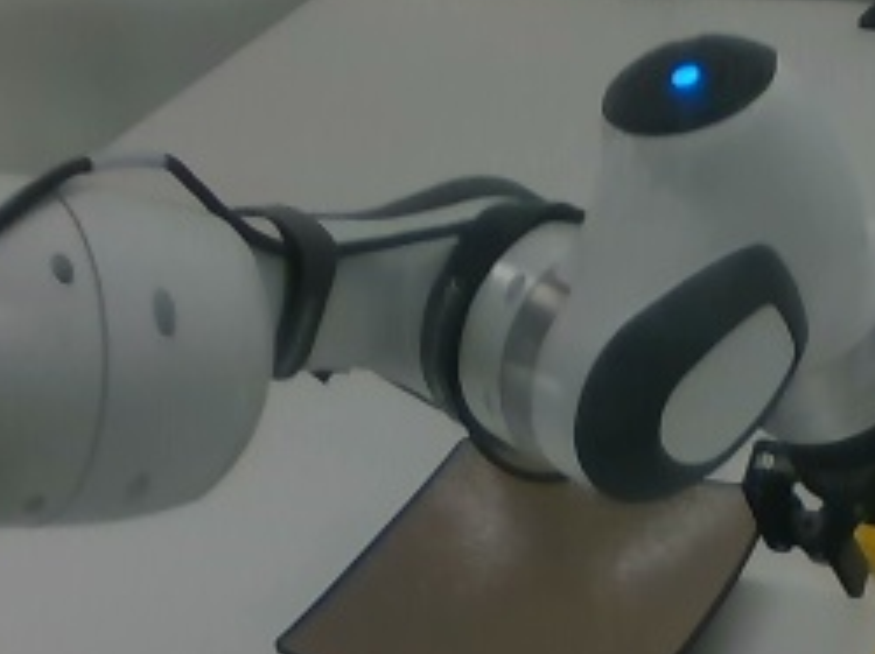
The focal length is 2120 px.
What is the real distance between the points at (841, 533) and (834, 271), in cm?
20.0
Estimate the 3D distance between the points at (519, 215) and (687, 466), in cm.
12.9
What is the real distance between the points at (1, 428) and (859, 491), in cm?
43.9
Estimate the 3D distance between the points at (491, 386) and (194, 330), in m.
0.20
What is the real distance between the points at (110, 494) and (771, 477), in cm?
42.9
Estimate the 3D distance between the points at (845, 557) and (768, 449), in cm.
7.9
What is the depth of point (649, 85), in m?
0.81
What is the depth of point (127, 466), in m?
0.64
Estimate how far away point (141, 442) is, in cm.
63.7
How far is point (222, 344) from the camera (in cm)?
65.0
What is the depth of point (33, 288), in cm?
61.3
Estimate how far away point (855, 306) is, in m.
0.87
